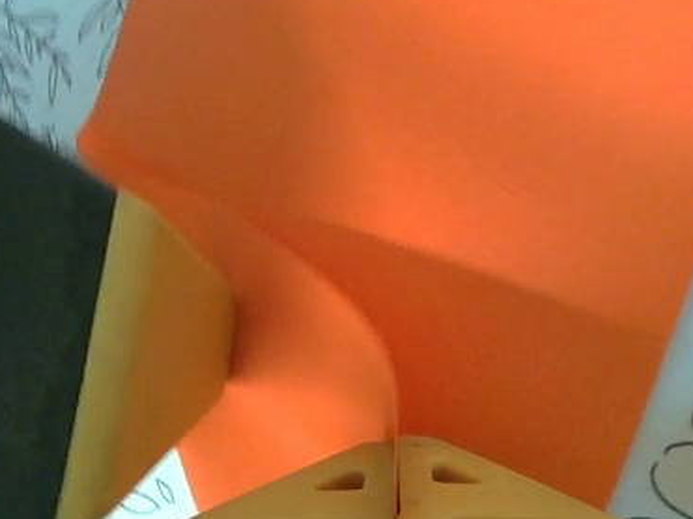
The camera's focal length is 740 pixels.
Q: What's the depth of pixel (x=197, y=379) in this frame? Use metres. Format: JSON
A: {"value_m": 0.098}
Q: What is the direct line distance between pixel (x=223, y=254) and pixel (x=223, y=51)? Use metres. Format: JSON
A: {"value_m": 0.032}
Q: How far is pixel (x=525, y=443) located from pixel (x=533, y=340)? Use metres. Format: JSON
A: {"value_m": 0.013}
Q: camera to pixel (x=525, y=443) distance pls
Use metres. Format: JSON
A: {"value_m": 0.094}
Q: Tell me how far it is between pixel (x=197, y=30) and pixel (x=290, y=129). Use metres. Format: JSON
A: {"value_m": 0.025}
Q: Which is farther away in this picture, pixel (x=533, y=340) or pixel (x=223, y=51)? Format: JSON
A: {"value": "pixel (x=223, y=51)"}
